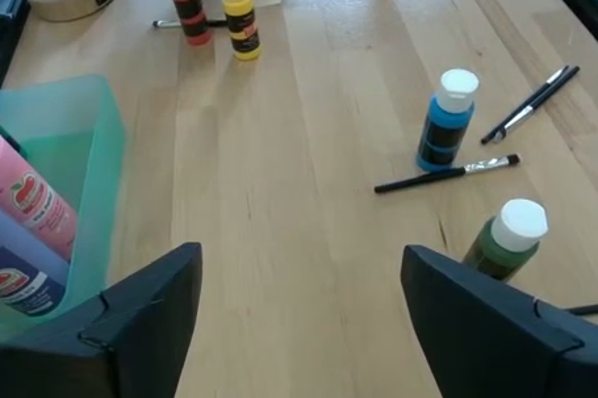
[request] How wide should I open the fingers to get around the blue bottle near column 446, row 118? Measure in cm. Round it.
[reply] 3 centimeters.
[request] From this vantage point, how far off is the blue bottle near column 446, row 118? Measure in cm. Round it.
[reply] 34 centimeters.
